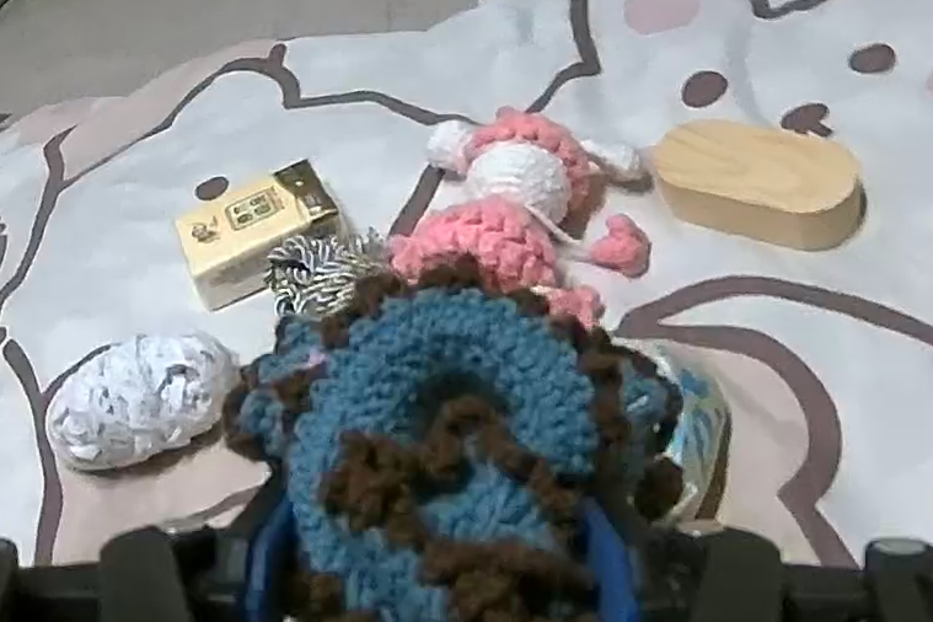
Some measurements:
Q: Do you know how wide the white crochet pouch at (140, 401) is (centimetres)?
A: 4.6 cm
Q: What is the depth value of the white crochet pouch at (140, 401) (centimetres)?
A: 32.6 cm
